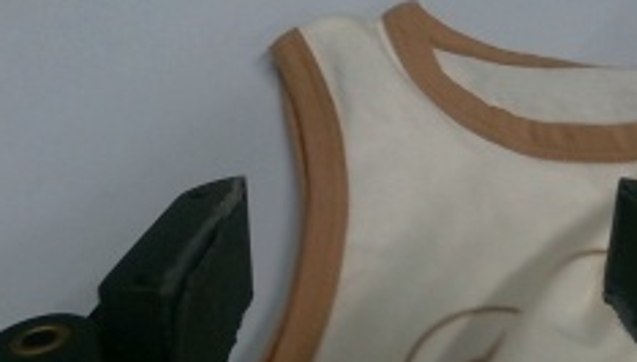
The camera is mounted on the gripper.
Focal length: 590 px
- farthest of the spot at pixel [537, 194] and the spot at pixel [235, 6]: spot at pixel [235, 6]
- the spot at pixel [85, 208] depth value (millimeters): 174
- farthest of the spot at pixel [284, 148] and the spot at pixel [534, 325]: spot at pixel [284, 148]
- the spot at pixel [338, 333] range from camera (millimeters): 158
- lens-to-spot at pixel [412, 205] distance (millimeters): 177
